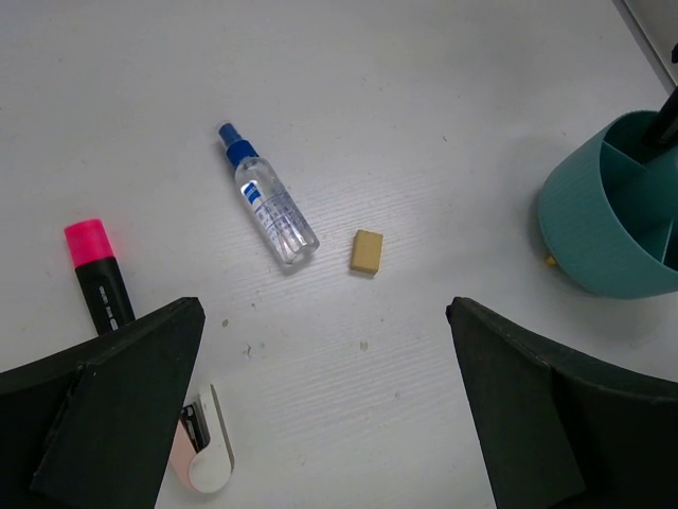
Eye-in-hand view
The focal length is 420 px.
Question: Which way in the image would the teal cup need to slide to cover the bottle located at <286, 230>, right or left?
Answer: left

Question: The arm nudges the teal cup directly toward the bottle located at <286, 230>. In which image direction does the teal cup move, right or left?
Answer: left

